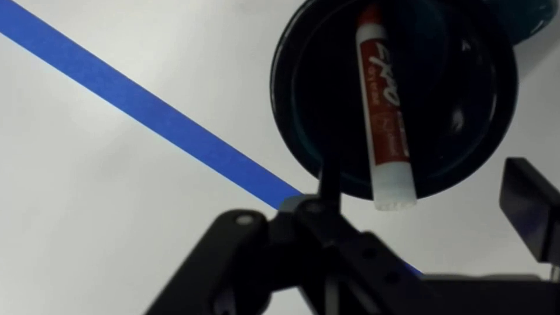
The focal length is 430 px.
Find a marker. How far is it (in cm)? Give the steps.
Pixel: (383, 108)
Edge pixels: (363, 111), (399, 105)
Size in pixels = √((399 - 363)² + (111 - 105)²) = 36 px
Real size ≈ 1.7 cm
Depth = focal length · real size / size in pixels = 430 · 1.7 / 36 = 20.3 cm
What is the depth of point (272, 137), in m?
0.287
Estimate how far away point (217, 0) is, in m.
0.248
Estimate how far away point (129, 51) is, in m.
0.263
